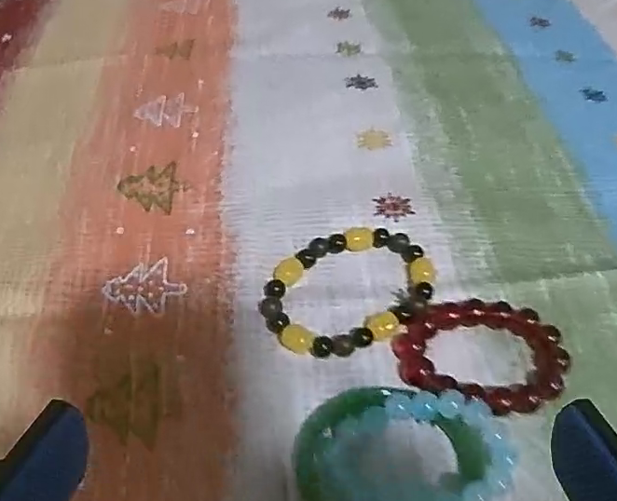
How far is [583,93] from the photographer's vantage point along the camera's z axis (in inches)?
15.89

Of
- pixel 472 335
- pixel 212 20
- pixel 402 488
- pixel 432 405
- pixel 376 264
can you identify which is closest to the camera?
pixel 402 488

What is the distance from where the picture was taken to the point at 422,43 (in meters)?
0.436

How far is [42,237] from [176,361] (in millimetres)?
112

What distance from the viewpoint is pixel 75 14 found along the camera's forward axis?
1.512 ft

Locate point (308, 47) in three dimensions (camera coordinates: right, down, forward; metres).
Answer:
(-0.001, -0.157, 0.422)

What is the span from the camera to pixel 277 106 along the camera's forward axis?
369 millimetres

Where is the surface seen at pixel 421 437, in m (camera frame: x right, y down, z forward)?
(0.046, 0.077, 0.224)

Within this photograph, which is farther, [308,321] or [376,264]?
[376,264]

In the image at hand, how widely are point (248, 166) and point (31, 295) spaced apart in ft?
0.470

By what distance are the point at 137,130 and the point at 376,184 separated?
155 mm

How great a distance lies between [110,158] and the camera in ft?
1.093

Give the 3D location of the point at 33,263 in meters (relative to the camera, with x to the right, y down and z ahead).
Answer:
(-0.146, 0.007, 0.279)

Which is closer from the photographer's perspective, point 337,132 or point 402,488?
point 402,488

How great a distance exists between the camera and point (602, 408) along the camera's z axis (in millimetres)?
234

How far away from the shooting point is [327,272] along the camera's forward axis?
283mm

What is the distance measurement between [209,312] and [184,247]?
4.3 cm

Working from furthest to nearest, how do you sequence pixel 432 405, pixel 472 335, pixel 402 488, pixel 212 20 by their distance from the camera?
pixel 212 20, pixel 472 335, pixel 432 405, pixel 402 488

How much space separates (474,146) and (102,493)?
0.290 meters

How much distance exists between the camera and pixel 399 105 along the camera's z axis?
1.235 ft

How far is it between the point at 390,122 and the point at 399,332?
6.25 inches

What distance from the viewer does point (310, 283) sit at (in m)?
0.277
